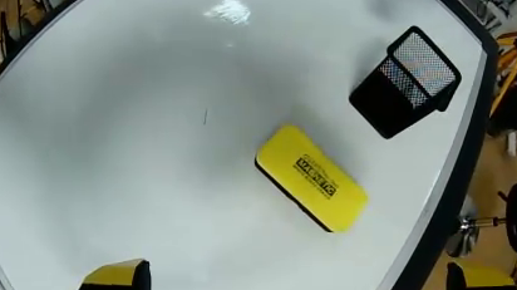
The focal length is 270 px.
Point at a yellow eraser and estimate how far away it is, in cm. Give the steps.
Pixel: (294, 163)
Edges: (269, 139), (354, 220)
Apparent size = √((354 - 269)² + (220 - 139)²) = 117 px
True size ≈ 11.1 cm
Depth = focal length × true size / apparent size = 270 × 11.1 / 117 = 25.6 cm
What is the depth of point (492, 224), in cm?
110.9
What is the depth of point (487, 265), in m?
1.251
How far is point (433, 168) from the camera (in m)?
0.317
